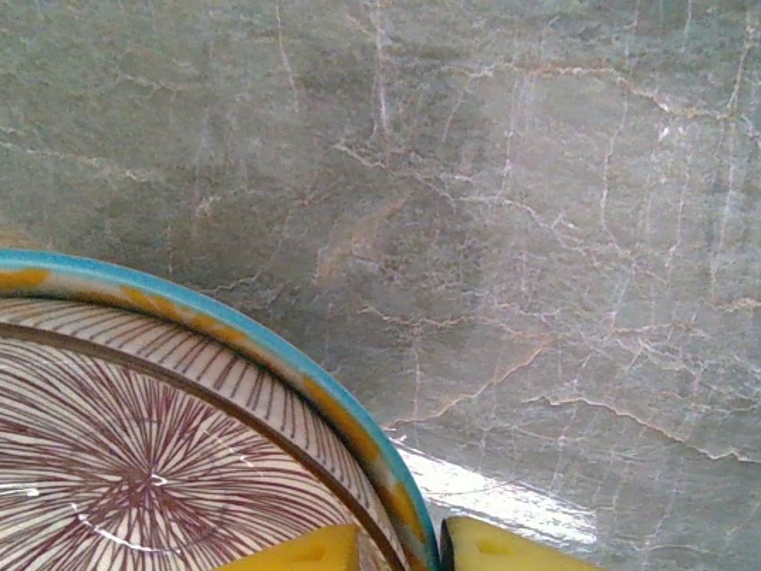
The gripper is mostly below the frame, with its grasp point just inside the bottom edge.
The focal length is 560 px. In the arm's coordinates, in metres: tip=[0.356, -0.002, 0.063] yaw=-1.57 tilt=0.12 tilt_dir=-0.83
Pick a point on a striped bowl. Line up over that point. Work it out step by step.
Striped bowl: pixel (134, 455)
Where the gripper would land: (403, 549)
Offset right in the picture ≈ -0.058 m
Offset up in the picture ≈ -0.001 m
Picture right, in the arm's axes = (cos(yaw), sin(yaw)) = (cos(-1.57), sin(-1.57)) = (0.001, -1.000)
Picture up, in the arm's axes = (-sin(yaw), cos(yaw)) = (1.000, 0.001)
Move = offset right × picture right + offset up × picture up = -0.058 × (0.001, -1.000) + (-0.001) × (1.000, 0.001) = (-0.001, 0.058) m
Goal = tip + move = (0.356, -0.002) + (-0.001, 0.058) = (0.355, 0.056) m
Length of the move = √((-0.001)² + 0.058²) = 0.058 m
Lined up to begin with (within 0.02 m)? 0.058 ≥ 0.02, so no
